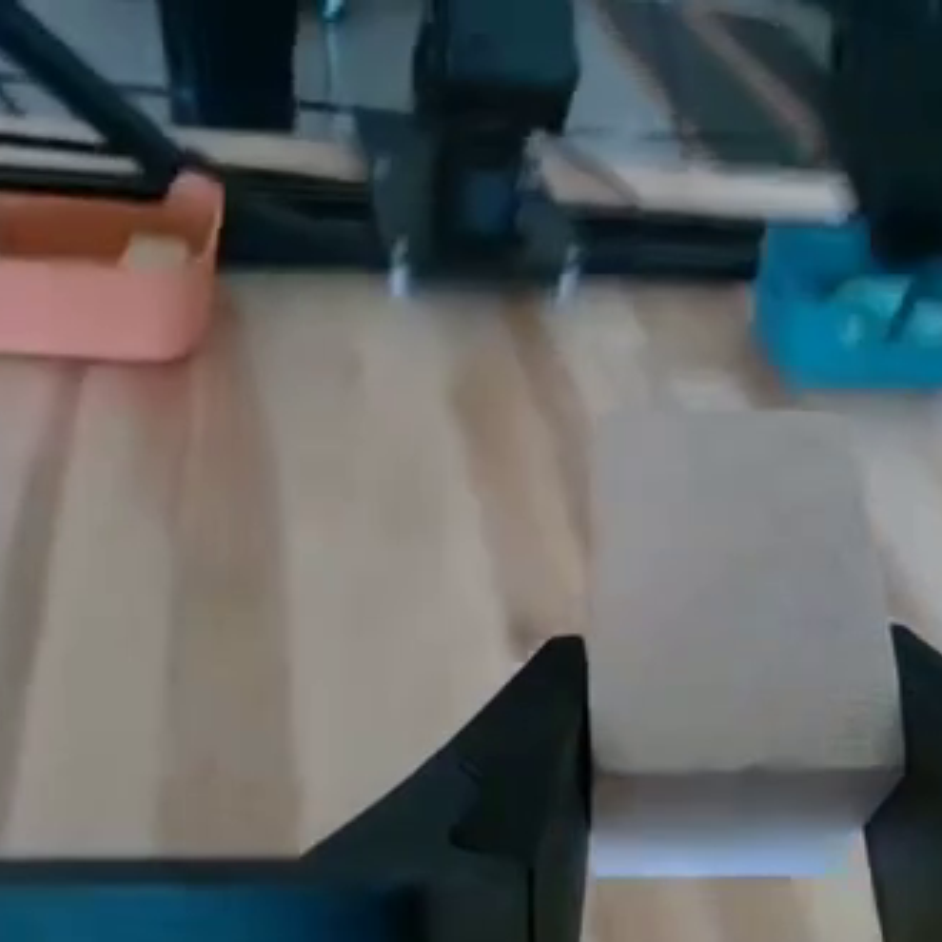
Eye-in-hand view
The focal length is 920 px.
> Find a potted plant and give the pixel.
no potted plant in view
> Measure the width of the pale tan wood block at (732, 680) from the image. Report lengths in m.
0.029 m
